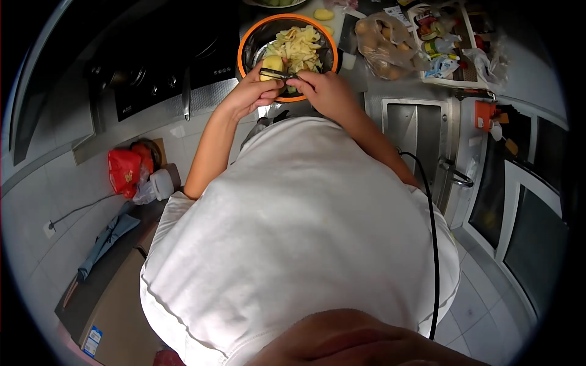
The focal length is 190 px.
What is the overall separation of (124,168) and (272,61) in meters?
1.400

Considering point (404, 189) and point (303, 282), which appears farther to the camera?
point (404, 189)

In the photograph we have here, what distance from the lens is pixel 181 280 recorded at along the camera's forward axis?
0.174 metres

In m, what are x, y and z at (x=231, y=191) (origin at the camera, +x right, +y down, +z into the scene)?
(-0.076, 0.016, 0.253)

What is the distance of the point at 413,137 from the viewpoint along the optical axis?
2.964 feet

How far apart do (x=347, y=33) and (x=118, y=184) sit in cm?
174.8

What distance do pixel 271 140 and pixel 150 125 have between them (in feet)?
4.947

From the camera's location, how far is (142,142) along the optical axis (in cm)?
126.0

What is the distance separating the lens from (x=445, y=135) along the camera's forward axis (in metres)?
0.702

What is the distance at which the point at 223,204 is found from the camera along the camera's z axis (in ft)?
0.793

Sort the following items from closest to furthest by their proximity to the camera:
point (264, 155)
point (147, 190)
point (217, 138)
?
point (264, 155) < point (217, 138) < point (147, 190)

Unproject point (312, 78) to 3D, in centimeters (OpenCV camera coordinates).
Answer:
(5.0, -19.2, 31.7)

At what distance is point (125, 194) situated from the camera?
1.126 meters

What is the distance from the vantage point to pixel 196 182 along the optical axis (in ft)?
1.210

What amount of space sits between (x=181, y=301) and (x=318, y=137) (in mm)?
356

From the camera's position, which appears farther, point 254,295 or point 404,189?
point 404,189

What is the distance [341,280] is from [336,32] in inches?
30.63

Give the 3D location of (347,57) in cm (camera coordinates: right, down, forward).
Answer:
(23.6, -46.9, 58.2)

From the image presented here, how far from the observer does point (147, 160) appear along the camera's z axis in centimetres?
122.3

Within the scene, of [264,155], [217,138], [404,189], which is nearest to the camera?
[404,189]

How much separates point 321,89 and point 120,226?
4.781ft

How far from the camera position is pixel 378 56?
19.96 inches

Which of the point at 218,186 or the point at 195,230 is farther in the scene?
the point at 218,186
